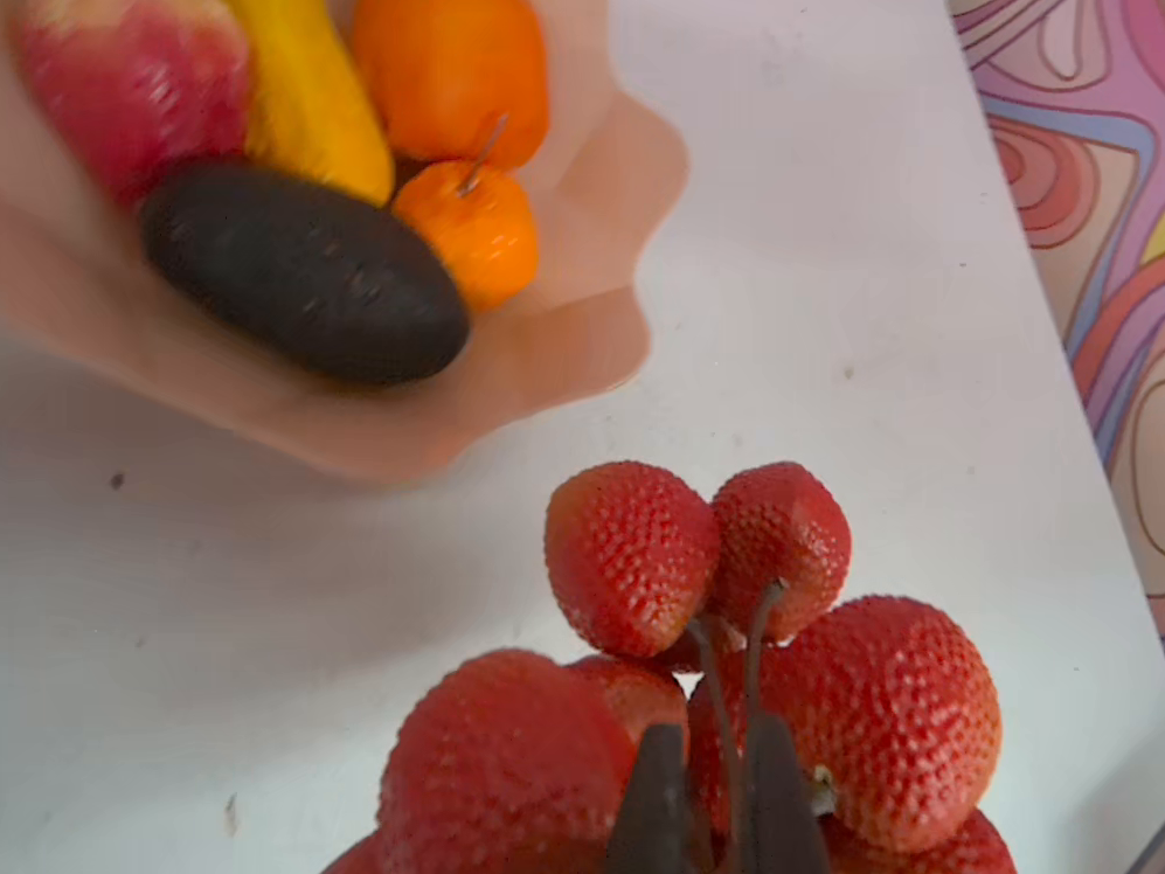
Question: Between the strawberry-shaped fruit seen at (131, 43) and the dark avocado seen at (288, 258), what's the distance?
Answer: Approx. 6.6 centimetres.

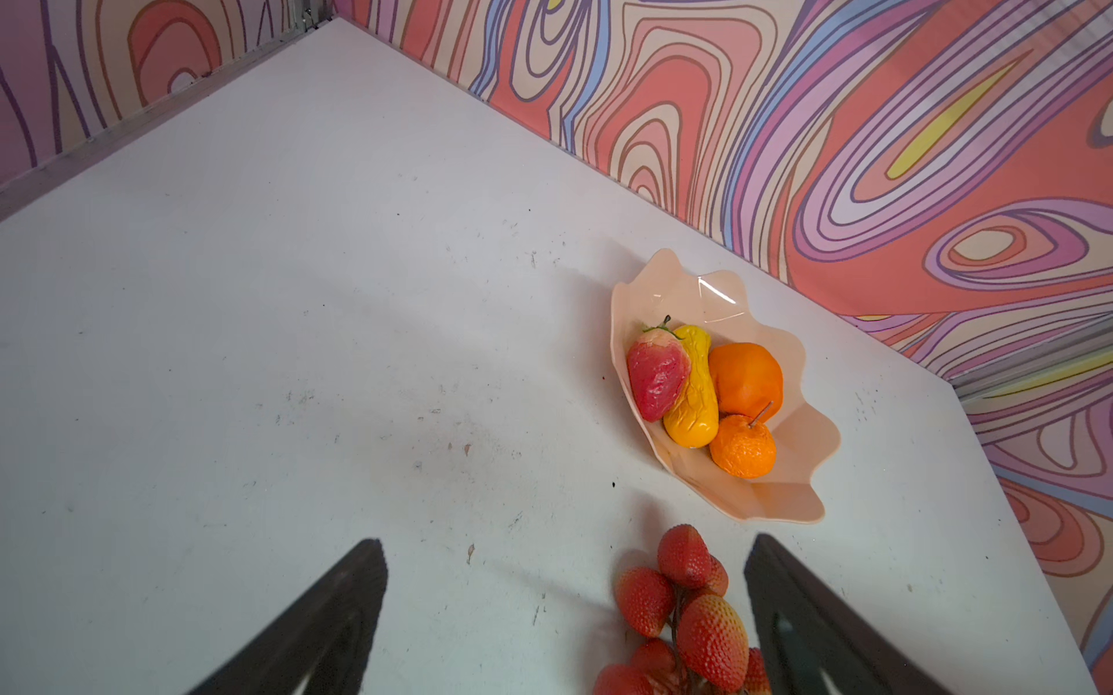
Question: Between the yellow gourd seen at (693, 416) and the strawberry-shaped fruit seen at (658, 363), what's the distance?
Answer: Approx. 5.6 centimetres.

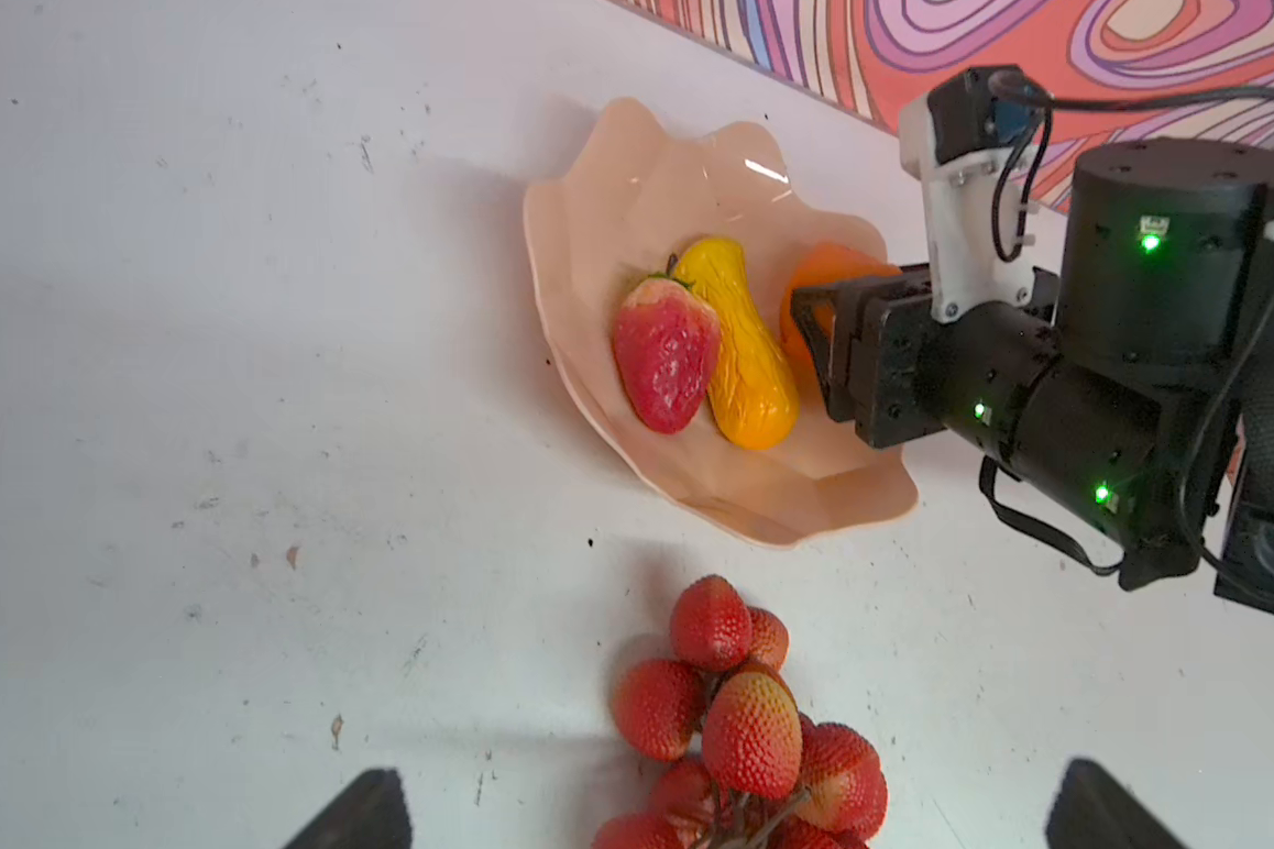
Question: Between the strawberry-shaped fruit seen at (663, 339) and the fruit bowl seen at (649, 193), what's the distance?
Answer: Approx. 10.7 centimetres.

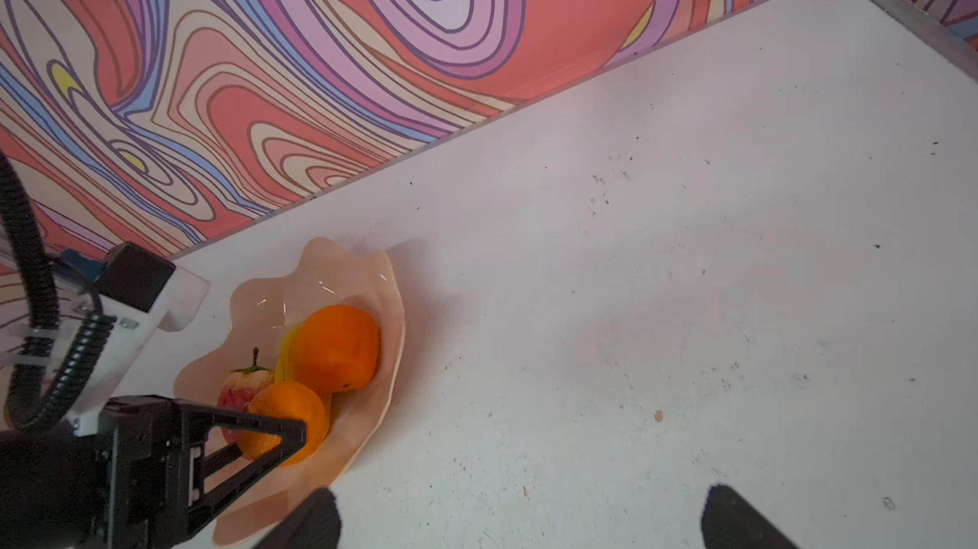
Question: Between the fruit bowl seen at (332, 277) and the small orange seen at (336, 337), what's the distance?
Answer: Approx. 10.3 centimetres.

